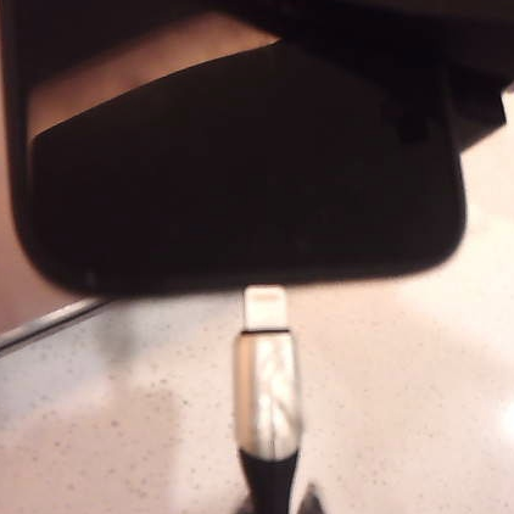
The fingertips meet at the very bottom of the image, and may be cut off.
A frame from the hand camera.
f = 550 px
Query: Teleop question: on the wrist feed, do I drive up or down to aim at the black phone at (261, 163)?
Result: up
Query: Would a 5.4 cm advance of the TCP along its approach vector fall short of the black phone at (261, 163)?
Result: no
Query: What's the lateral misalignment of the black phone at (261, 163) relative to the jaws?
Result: 0.3 cm left
